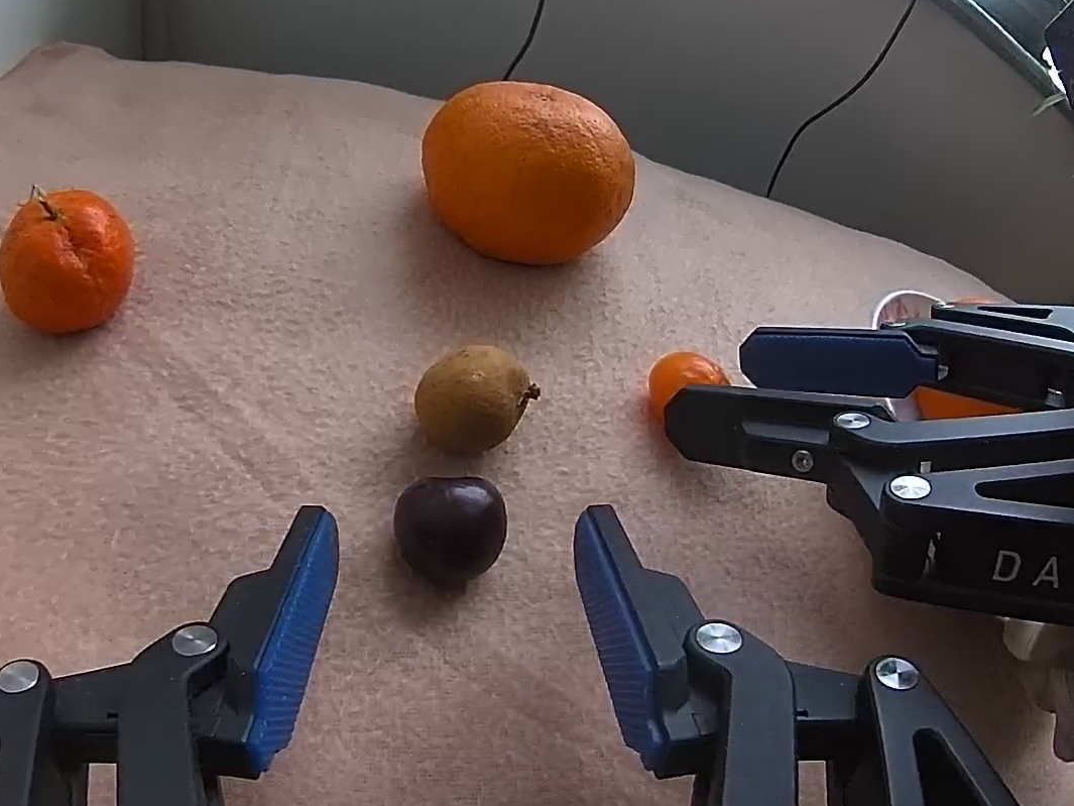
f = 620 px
Judged by actual dimensions rather than image size, the smaller of the large orange at [527, 170] and the dark cherry is the dark cherry.
In image terms, the vertical direction the dark cherry must move to reach the small orange fruit at [68, 243] is up.
With the small orange fruit at [68, 243] as the reference, the dark cherry lies to the right in the picture.
from the camera's view, the small orange fruit at [68, 243] is, relative to the large orange at [527, 170], on the left.
Vertical direction in the photo, the dark cherry to the large orange at [527, 170]: up.
